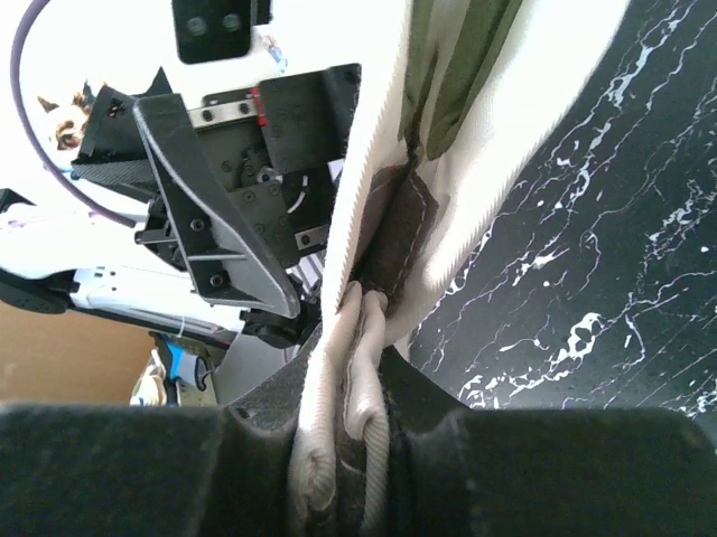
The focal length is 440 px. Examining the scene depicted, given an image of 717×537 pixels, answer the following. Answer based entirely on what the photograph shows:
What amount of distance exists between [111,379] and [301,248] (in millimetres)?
1134

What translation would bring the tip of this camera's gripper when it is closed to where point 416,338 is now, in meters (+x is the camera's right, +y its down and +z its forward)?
(0.071, 0.059, 0.380)

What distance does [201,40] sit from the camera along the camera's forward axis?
22.4 centimetres

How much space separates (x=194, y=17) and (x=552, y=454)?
0.247 m

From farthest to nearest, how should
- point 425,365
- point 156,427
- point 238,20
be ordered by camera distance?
point 425,365, point 238,20, point 156,427

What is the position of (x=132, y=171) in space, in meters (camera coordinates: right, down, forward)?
(-0.144, -0.065, 0.277)

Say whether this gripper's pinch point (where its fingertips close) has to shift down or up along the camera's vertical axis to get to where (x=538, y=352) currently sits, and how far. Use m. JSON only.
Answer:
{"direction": "down", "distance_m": 0.055}

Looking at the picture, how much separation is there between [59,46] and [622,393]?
30.39 inches

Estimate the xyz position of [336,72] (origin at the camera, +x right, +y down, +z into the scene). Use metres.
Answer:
(-0.012, -0.109, 0.237)

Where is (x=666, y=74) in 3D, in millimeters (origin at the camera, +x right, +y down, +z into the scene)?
(283, -184, 400)

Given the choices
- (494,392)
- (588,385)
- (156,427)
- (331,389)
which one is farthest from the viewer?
(494,392)

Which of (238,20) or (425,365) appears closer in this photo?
(238,20)

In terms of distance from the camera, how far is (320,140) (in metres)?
0.250

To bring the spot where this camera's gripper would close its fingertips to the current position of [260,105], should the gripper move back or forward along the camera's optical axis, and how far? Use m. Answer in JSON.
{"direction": "forward", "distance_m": 0.084}

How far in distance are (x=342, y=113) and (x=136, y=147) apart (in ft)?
0.435

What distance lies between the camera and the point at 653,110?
39.8cm

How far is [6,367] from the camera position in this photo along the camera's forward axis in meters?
1.058

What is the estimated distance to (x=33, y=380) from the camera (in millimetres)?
1087

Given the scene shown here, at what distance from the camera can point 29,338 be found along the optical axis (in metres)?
1.066

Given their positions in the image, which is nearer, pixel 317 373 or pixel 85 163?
pixel 317 373

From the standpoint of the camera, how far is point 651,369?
334mm

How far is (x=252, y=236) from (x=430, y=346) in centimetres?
36.2

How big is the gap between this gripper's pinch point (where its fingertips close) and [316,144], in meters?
0.137

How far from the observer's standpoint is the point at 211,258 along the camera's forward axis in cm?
20.9

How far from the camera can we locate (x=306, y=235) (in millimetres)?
261

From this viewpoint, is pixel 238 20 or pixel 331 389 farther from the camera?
pixel 238 20

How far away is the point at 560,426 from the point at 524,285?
436 millimetres
